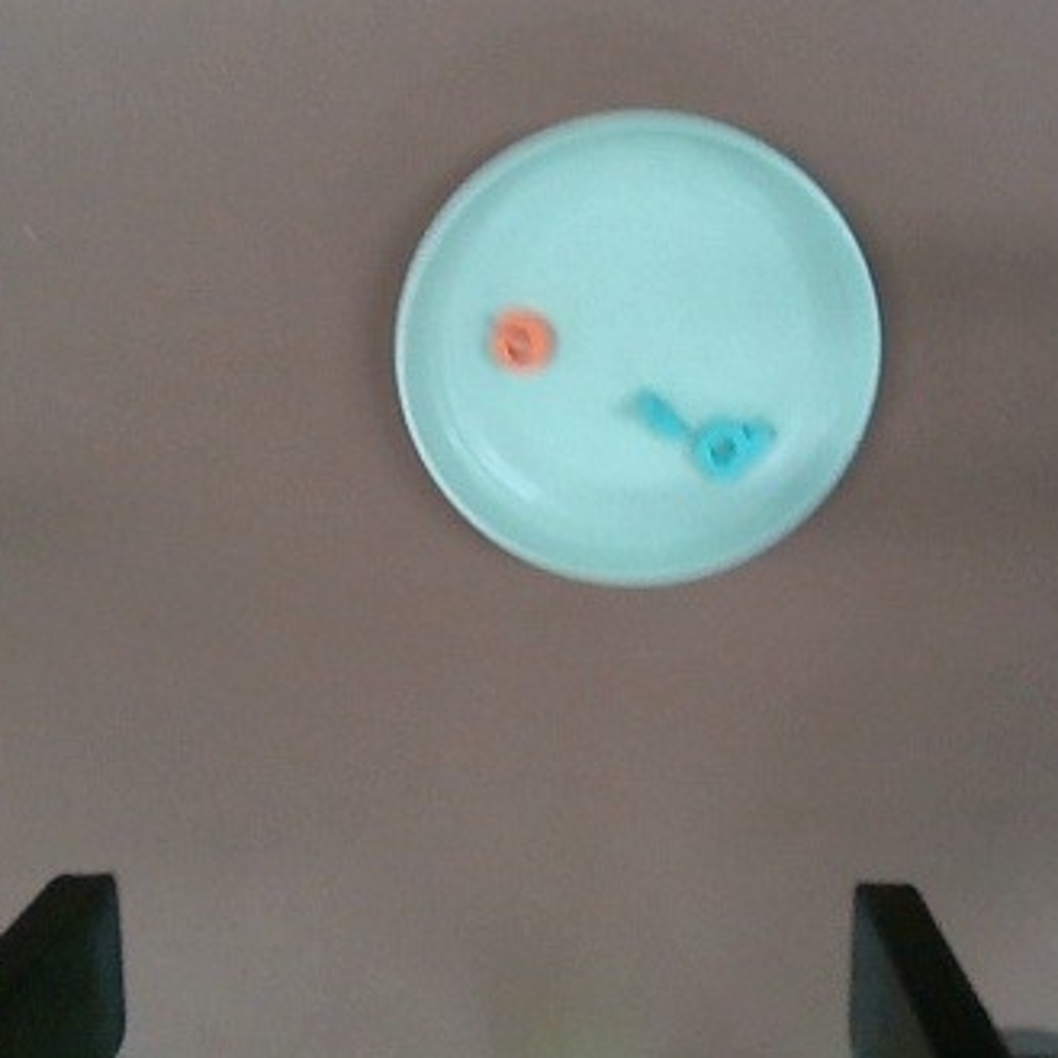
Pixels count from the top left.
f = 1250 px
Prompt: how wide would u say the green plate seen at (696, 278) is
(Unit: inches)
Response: I'd say 7.8 inches.

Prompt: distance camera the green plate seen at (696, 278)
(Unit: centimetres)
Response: 51.8 centimetres or so.

